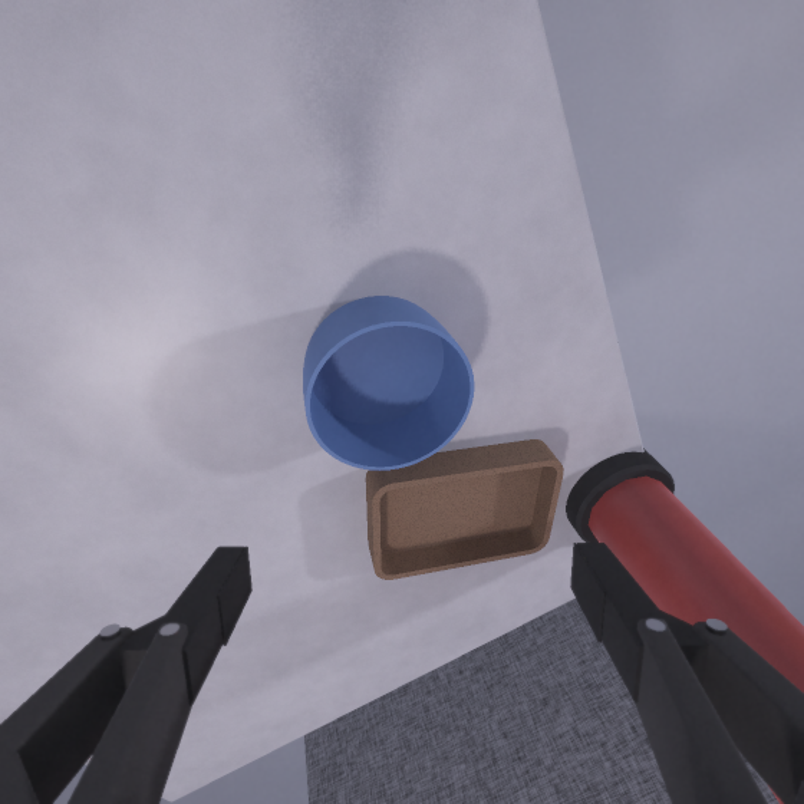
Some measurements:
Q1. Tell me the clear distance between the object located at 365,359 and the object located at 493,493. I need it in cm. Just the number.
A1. 2.9

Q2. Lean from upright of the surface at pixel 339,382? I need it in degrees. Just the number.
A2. 90

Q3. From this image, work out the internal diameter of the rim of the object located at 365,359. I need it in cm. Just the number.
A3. 9.2

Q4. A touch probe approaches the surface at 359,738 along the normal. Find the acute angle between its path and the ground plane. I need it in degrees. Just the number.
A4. 0

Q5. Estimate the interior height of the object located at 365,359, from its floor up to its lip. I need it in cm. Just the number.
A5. 4.4

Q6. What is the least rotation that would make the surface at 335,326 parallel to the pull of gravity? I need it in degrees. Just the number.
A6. 3

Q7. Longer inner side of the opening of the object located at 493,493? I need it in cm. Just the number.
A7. 13.2

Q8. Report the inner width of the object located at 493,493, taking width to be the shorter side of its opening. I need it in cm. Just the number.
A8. 8.6

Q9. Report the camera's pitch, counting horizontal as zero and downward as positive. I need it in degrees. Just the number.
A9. 56

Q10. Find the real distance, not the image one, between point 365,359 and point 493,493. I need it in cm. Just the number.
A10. 15.9

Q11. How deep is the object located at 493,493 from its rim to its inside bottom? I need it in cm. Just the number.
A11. 2.1

